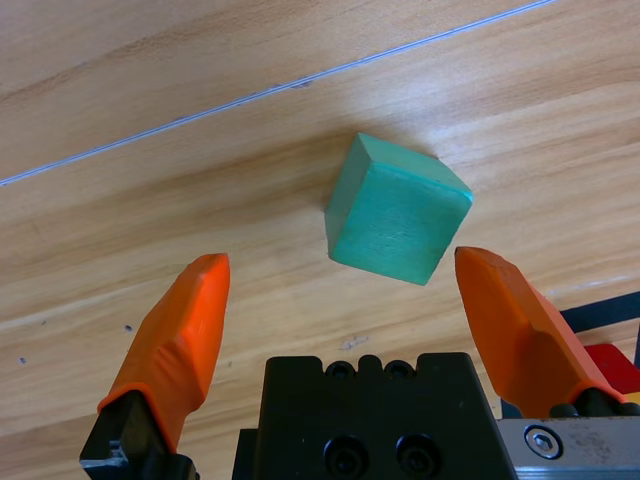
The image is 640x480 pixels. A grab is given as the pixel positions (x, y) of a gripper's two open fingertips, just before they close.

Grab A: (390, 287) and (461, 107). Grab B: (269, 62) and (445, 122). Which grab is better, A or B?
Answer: A

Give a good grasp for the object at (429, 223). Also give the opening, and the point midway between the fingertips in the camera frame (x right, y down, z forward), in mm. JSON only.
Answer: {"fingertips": [[293, 239], [483, 150]], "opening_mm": 87, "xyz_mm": [28, -19, 166]}

